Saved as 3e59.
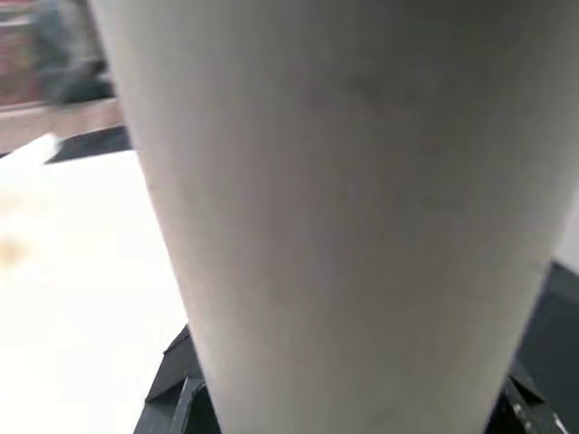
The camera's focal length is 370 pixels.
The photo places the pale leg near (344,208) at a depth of 40 mm.
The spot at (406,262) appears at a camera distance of 43 mm.
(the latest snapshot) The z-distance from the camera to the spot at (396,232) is 41 mm.
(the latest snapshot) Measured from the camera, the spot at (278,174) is 40 mm away.
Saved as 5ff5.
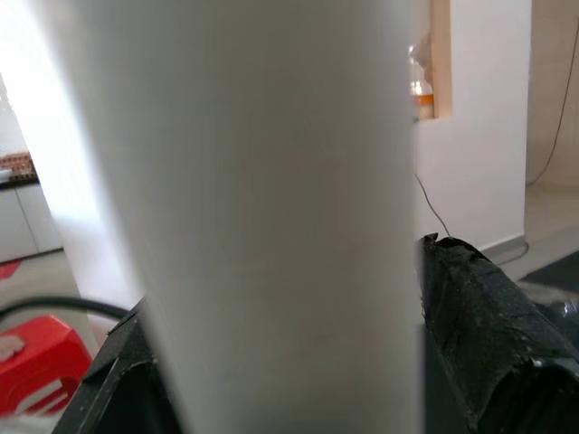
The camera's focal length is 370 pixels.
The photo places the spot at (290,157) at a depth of 63 mm.
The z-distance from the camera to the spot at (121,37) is 60 mm.
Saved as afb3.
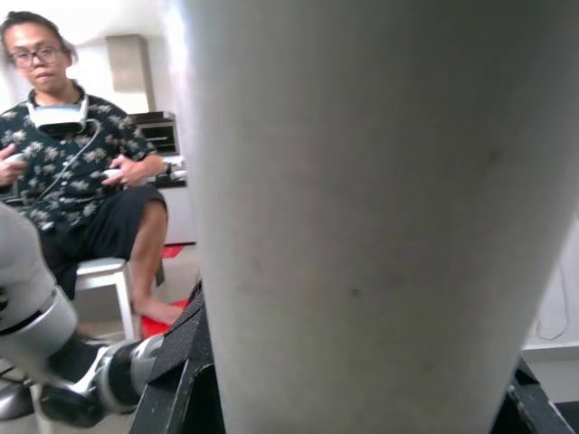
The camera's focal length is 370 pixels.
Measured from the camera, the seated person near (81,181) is 1190 mm away.
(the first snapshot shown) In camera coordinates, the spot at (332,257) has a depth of 42 mm.
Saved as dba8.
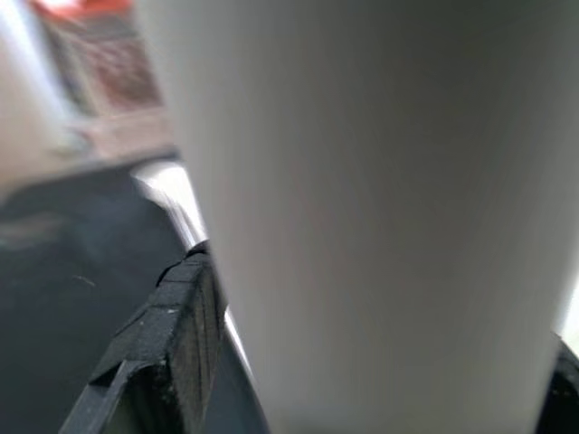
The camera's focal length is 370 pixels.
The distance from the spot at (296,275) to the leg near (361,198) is 18 mm.
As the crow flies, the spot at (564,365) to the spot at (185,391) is 66 mm.
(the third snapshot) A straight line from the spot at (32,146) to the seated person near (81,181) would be 190 mm long.
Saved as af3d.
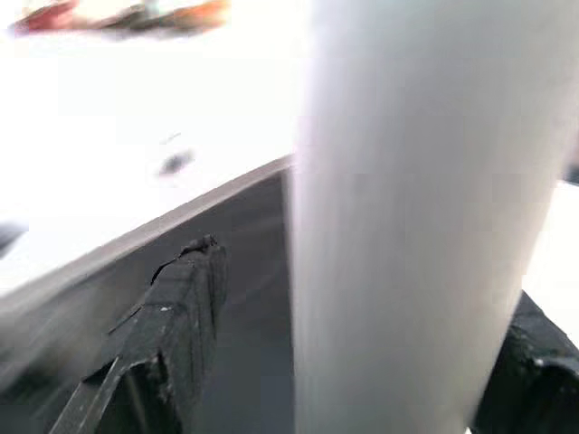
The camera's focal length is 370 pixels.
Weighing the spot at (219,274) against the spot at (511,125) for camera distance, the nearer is the spot at (511,125).
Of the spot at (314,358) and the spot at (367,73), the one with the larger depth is the spot at (314,358).
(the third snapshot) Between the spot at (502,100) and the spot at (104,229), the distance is 1273 mm.
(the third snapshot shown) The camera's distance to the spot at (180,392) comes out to 61 mm.
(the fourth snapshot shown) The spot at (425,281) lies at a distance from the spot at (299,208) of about 21 mm.
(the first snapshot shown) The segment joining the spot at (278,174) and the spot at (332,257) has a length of 11 mm.
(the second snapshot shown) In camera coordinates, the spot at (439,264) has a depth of 81 mm.
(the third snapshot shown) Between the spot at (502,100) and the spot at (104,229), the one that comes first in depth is the spot at (502,100).
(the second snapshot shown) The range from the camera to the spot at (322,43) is 61 mm.
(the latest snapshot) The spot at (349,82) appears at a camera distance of 44 mm.
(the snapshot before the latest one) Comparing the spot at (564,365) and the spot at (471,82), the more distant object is the spot at (564,365).
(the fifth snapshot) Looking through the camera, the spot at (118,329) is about 65 mm away.
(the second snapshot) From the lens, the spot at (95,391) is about 60 mm away.
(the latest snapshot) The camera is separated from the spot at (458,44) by 38 mm.
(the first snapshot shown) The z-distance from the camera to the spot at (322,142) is 37 mm.
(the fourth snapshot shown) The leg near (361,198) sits 49 mm from the camera.
